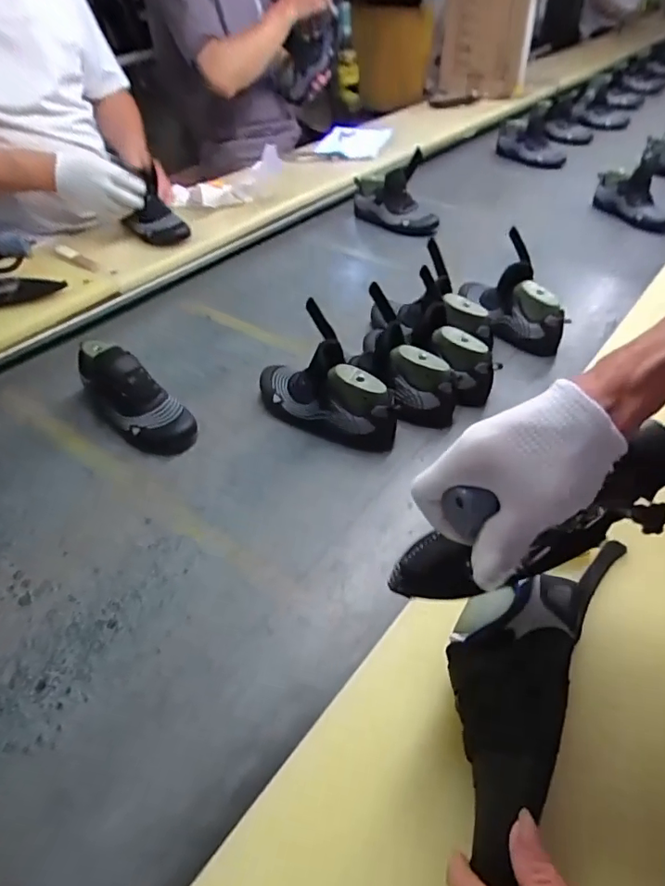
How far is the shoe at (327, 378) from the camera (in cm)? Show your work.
Edge pixels: (308, 299), (389, 450)
True size across the view: about 23.5 cm
Size in the image = sqrt((389 - 308)^2 + (450 - 299)^2) = 171 px
Focal length: about 530 px
Depth = focal length * true size / size in the image = 530 * 23.5 / 171 = 72.8 cm
